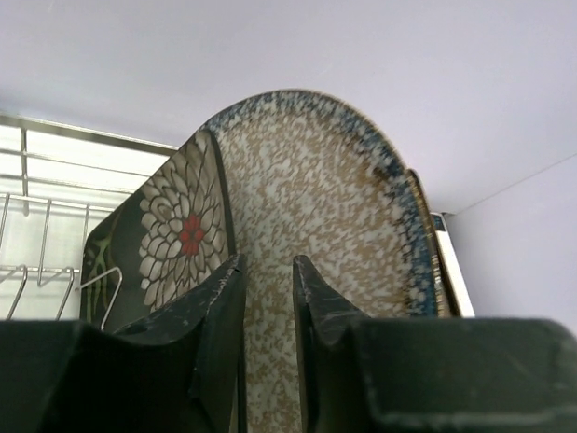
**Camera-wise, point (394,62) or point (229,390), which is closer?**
point (229,390)

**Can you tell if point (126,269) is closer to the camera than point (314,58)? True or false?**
true

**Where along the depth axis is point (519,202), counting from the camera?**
62.6 centimetres

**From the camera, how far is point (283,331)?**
20.6 centimetres

